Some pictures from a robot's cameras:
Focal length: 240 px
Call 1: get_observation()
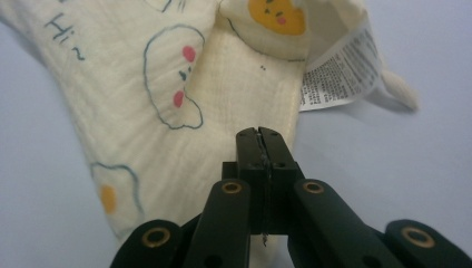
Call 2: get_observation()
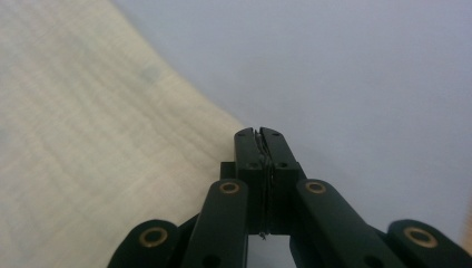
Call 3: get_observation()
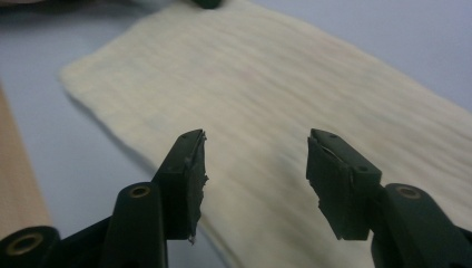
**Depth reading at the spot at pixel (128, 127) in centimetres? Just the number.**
15.3

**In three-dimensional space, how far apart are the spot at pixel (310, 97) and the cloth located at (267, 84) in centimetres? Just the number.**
2.9

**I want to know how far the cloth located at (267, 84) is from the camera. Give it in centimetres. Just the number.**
16.1

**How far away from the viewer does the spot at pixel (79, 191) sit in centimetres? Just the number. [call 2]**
12.4

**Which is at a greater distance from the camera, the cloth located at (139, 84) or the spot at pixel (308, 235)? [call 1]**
cloth located at (139, 84)

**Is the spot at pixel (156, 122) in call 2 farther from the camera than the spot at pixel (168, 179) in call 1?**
Yes.

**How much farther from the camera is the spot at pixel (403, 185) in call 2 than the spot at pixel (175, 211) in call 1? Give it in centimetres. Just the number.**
2.4

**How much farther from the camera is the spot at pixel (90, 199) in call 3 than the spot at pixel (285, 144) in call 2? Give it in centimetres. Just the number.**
4.1

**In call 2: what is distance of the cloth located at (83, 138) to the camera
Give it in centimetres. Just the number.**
13.5

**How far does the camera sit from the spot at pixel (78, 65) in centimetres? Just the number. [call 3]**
17.9

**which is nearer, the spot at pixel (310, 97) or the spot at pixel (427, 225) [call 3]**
spot at pixel (427, 225)

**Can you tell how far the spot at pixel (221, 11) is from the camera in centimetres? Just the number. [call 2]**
17.9

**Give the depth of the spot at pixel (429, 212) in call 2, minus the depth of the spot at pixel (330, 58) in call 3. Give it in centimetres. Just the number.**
-4.4

